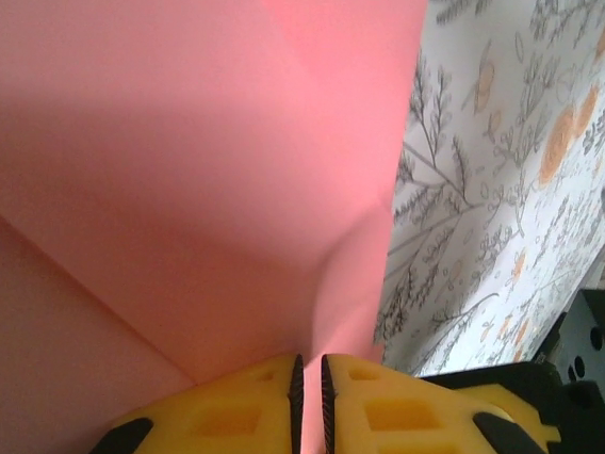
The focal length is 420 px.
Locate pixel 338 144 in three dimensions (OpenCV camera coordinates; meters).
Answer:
(0.007, -0.016, 0.082)

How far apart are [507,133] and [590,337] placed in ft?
0.230

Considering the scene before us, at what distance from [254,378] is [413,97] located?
0.069m

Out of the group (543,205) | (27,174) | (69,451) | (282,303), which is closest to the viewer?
(27,174)

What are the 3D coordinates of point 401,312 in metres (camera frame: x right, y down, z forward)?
(0.031, 0.027, 0.131)

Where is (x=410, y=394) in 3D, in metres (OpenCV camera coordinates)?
(0.018, 0.028, 0.070)

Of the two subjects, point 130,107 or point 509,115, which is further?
point 509,115

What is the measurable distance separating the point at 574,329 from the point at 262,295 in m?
0.105

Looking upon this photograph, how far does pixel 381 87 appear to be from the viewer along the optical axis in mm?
84

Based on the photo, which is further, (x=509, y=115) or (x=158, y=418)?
(x=509, y=115)

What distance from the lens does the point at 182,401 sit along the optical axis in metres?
0.069

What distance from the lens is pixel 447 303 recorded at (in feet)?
0.528

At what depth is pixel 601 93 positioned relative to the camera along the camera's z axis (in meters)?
0.226

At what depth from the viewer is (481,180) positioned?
0.465 feet

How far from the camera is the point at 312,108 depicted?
7.4 centimetres

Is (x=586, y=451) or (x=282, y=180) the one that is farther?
(x=586, y=451)

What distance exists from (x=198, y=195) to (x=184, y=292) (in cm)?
1.7

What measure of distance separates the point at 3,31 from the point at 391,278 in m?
0.101

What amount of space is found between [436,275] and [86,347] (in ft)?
0.368

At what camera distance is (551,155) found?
0.643ft

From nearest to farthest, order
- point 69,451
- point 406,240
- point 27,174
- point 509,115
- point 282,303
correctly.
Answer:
point 27,174, point 69,451, point 282,303, point 406,240, point 509,115

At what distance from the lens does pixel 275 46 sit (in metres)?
0.062

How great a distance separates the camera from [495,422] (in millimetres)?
61
